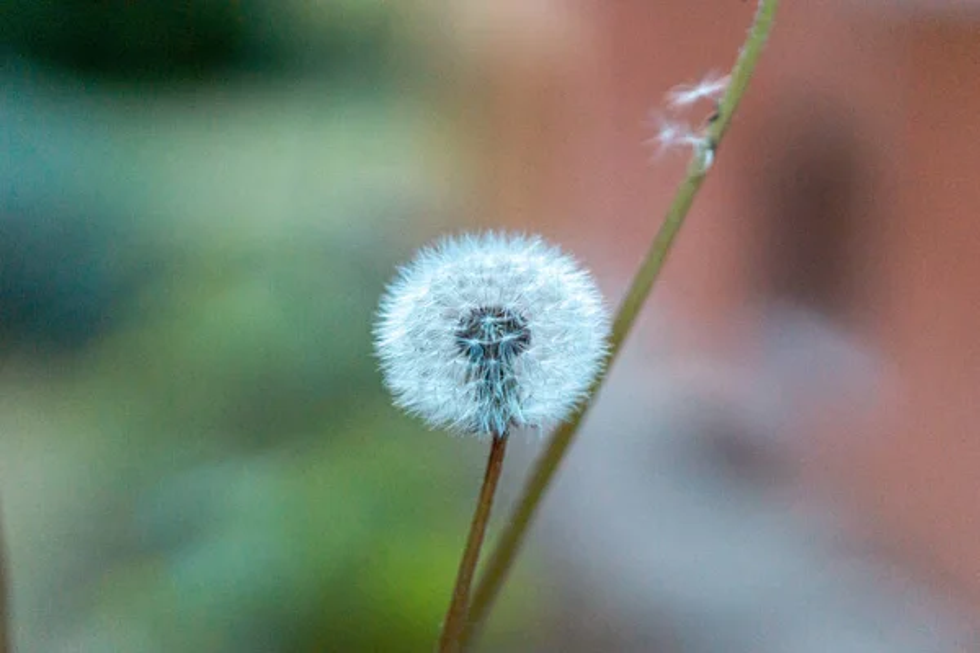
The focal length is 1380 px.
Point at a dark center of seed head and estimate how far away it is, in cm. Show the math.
Position in the image: (492, 335)
Edge pixels: (456, 337), (530, 333)
Apparent size = √((530 - 456)² + (337 - 333)²) = 74 px
Real size ≈ 1.3 cm
Depth = focal length · real size / apparent size = 1380 · 1.3 / 74 = 24.2 cm
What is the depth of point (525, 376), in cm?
23.8
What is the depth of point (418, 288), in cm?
25.5
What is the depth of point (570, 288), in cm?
25.0
